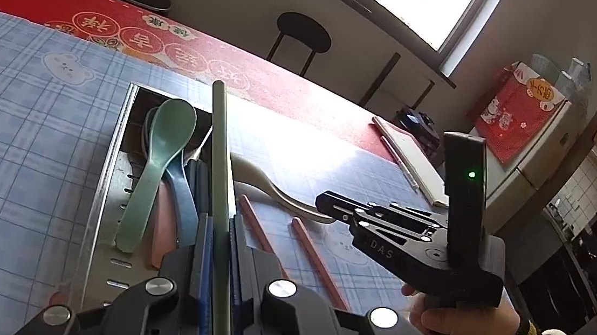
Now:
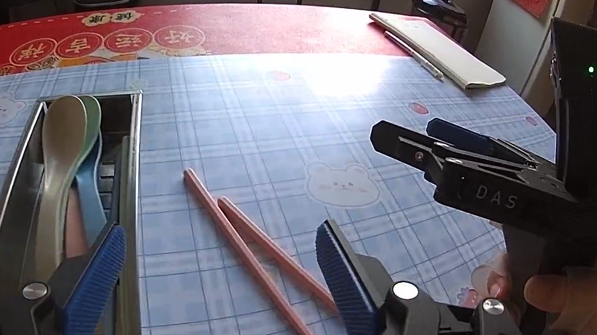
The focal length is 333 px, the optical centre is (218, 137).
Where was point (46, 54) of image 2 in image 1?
[110, 34]
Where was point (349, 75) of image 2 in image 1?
[353, 163]
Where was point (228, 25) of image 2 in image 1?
[267, 81]
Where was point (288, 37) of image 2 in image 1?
[311, 112]
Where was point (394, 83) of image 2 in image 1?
[383, 182]
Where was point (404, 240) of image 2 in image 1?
[380, 297]
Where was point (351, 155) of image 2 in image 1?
hidden
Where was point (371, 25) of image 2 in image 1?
[371, 126]
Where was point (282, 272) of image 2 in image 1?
hidden
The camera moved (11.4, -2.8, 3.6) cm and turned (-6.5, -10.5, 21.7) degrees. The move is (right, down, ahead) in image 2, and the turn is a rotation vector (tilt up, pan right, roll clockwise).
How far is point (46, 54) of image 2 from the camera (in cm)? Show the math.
Same point in image 1: (110, 34)
Lens distortion: too large to triangulate
Depth: about 41.1 cm
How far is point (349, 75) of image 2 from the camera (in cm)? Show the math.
Same point in image 1: (353, 163)
Lens distortion: too large to triangulate
Depth: about 40.4 cm
